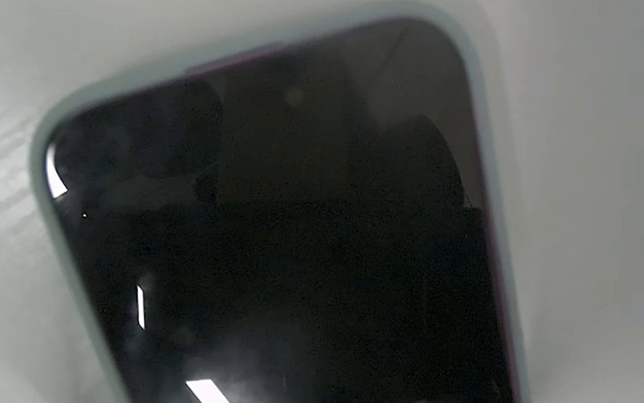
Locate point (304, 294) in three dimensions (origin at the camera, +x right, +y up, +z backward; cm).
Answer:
(-0.4, -1.6, -9.2)

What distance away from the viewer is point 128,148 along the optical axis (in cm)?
8.2

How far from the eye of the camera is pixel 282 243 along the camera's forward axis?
88mm

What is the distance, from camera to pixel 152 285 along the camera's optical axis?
3.50 inches

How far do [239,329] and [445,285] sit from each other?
4.0 cm

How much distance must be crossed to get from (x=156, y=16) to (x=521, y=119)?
0.07 m

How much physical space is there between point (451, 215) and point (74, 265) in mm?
70

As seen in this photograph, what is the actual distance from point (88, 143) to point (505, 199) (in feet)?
0.25

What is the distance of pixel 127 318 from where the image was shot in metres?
0.09

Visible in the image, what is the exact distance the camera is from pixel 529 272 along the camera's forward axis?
0.10m

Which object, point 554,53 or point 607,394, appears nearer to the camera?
point 554,53

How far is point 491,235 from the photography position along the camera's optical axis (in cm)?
9.3

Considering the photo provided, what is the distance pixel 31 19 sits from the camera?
7.4cm

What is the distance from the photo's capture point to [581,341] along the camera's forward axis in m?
0.10

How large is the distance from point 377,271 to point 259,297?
0.074ft

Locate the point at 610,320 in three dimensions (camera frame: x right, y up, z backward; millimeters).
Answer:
(58, -22, -102)

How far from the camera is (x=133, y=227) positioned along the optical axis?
8.5cm

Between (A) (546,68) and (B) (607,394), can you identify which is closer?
(A) (546,68)

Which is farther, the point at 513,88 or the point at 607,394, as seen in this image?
the point at 607,394

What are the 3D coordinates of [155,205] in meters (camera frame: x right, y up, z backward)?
(-0.030, -0.001, -0.085)
